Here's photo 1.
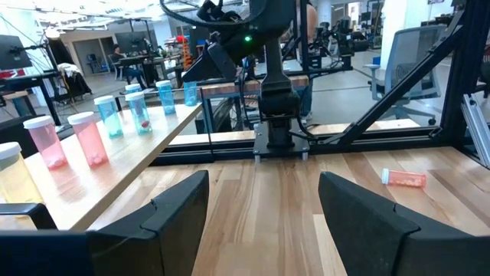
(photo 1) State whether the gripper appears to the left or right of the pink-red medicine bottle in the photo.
left
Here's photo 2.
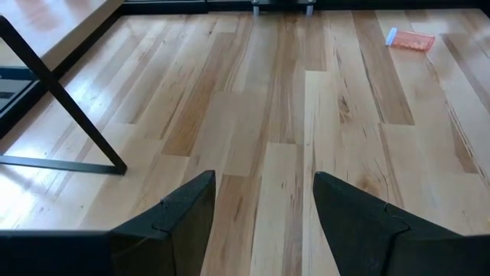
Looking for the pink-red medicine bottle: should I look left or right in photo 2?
right
